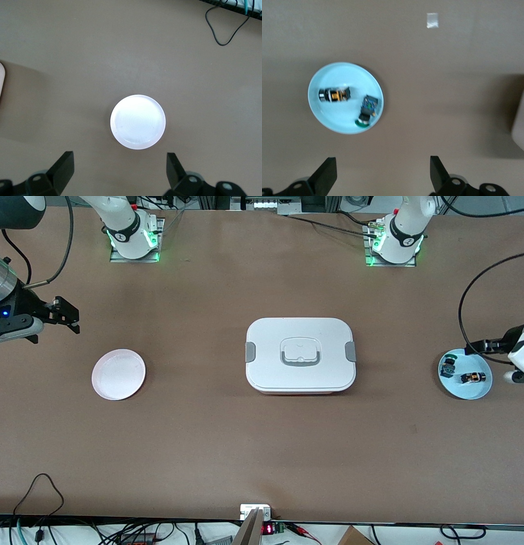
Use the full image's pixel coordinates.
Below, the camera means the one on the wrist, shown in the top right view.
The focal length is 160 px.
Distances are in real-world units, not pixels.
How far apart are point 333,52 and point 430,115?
290 millimetres

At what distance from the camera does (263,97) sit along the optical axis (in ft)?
1.34

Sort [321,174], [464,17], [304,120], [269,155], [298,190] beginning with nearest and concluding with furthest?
[298,190], [321,174], [464,17], [304,120], [269,155]

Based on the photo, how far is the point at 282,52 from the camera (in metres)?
0.37

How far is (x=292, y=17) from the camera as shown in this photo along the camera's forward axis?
347 mm

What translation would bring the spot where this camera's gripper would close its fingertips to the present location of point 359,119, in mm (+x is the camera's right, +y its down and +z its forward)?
(-75, -12, 234)

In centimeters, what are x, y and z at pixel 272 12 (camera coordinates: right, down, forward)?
(-26.5, -19.1, 34.4)

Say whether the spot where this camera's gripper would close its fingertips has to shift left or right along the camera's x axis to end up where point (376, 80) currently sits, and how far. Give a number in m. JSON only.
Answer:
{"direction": "left", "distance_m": 0.031}

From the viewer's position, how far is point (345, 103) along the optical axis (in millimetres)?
410

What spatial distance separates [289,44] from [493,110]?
53.4 centimetres

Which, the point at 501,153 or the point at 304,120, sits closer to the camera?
the point at 304,120

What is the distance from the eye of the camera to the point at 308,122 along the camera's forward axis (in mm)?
431

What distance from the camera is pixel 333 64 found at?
365 millimetres

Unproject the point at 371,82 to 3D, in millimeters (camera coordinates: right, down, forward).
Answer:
(-57, -42, 391)

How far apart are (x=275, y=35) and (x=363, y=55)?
204 millimetres

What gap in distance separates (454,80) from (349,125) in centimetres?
29.8

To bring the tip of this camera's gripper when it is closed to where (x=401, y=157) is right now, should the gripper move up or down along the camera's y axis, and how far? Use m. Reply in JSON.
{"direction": "down", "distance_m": 0.110}

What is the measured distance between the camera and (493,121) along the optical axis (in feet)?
1.42

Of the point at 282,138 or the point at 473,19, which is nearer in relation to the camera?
the point at 473,19

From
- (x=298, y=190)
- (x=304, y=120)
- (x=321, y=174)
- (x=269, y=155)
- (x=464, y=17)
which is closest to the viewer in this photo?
(x=298, y=190)

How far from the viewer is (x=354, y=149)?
0.46m

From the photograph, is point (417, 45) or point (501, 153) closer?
point (417, 45)

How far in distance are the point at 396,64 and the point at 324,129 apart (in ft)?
0.88

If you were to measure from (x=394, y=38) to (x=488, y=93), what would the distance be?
0.28 meters

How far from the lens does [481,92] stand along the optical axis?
406 millimetres

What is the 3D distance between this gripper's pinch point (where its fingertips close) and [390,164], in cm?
34.1

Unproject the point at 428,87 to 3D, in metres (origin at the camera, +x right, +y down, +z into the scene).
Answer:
(0.085, -0.030, 0.401)
